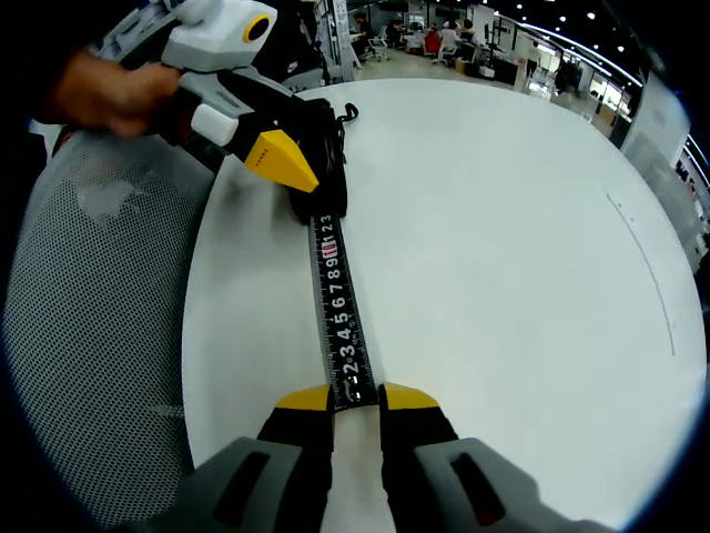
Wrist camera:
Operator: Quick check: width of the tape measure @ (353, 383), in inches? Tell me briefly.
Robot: In reality, the tape measure @ (353, 383) is 0.8 inches wide.
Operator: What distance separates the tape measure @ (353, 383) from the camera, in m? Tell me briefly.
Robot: In this image, the depth of the tape measure @ (353, 383) is roughly 0.108 metres.
